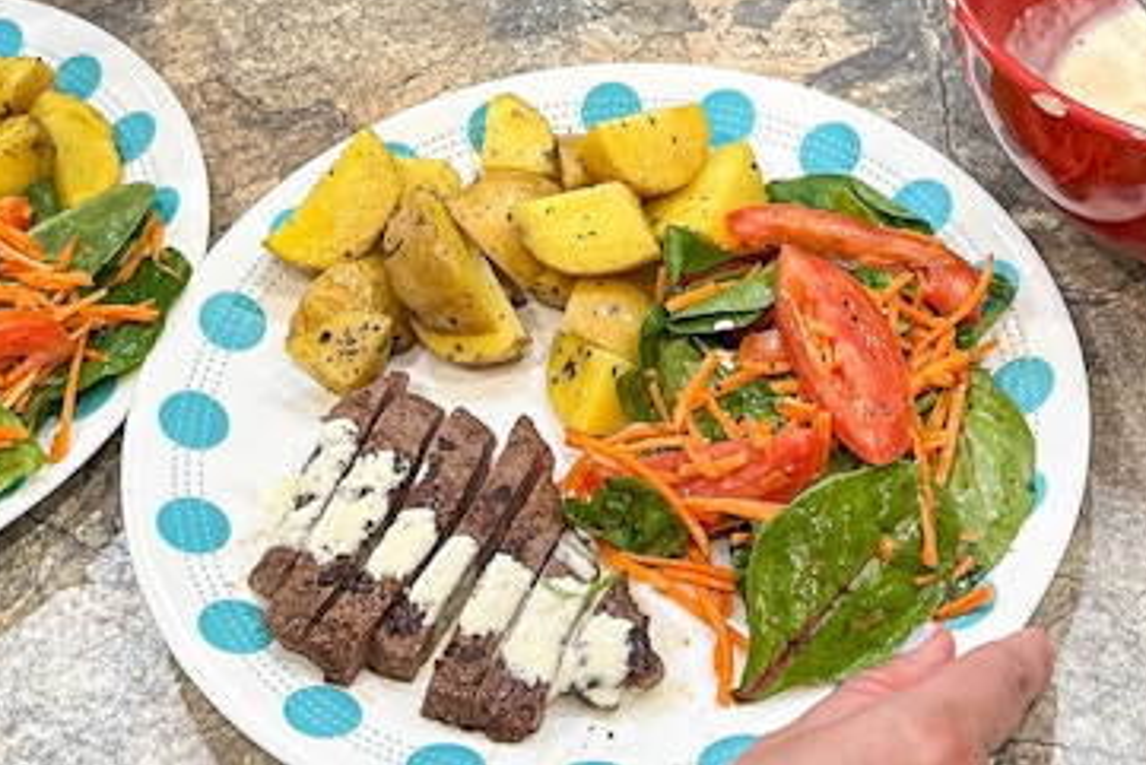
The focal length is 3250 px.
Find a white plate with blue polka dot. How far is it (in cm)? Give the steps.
Pixel: (277, 411)
Edge pixels: (163, 626), (1042, 268)
Apparent size = √((1042 − 163)² + (626 − 268)²) = 949 px
True size ≈ 24.6 cm
Depth = focal length × true size / apparent size = 3250 × 24.6 / 949 = 84.2 cm
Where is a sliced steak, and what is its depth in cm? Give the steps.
Pixel: (395, 550)
Edge pixels: (319, 671), (480, 417)
Apparent size = √((480 − 319)² + (671 − 417)²) = 301 px
True size ≈ 7.6 cm
Depth = focal length × true size / apparent size = 3250 × 7.6 / 301 = 82.1 cm
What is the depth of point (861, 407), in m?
0.828
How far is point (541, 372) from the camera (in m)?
0.889
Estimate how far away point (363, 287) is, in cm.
87.9
